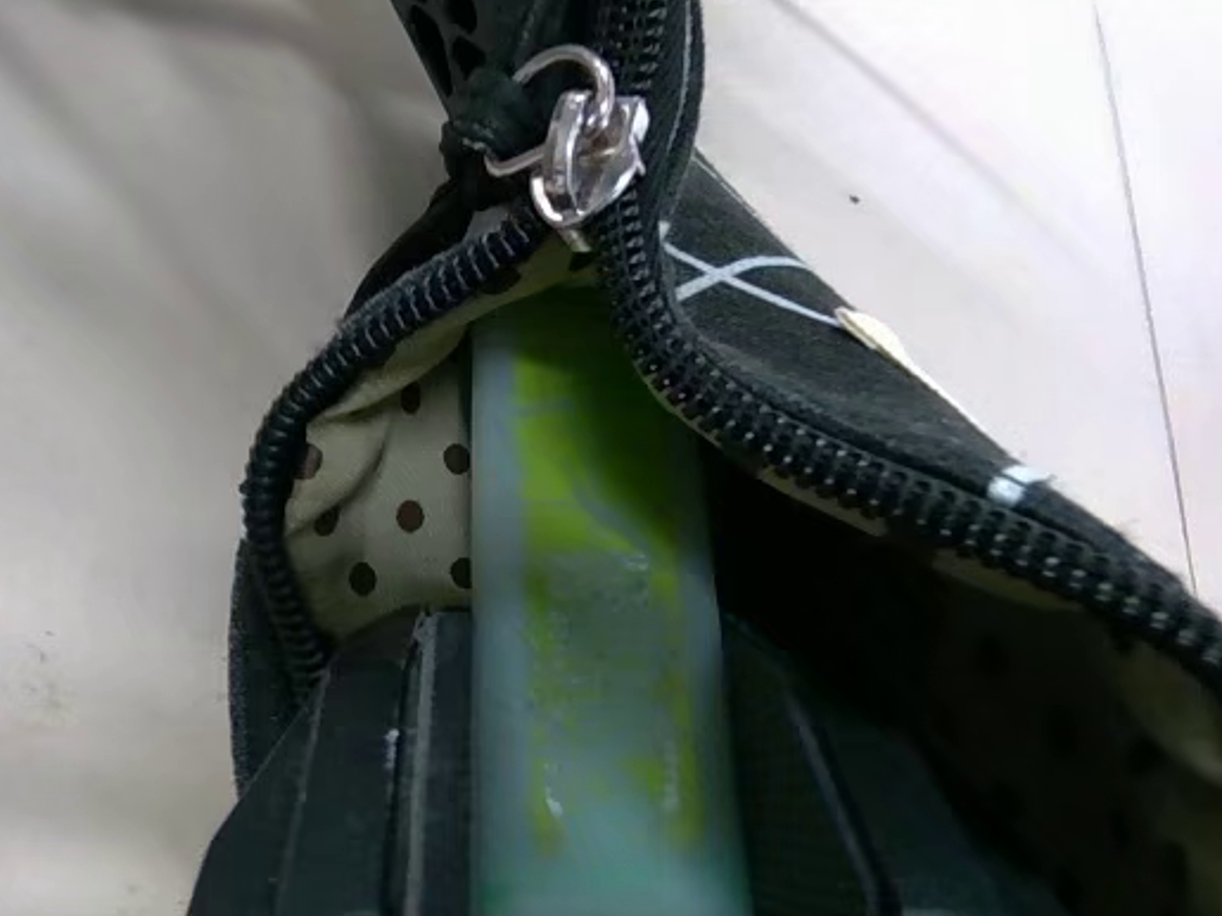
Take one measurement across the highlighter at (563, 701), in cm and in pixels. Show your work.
True size ≈ 2.1 cm
Edges: (474, 705), (723, 695)
Size in the image = sqrt((723 - 474)^2 + (705 - 695)^2) = 249 px
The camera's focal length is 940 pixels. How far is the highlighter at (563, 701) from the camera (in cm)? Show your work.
Distance from the camera = focal length * true size / size in the image = 940 * 2.1 / 249 = 7.9 cm
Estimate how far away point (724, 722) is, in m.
0.078
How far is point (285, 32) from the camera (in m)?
0.182
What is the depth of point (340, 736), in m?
0.070
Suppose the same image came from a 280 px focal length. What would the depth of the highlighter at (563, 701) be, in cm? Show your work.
Distance from the camera = focal length * true size / size in the image = 280 * 2.1 / 249 = 2.4 cm
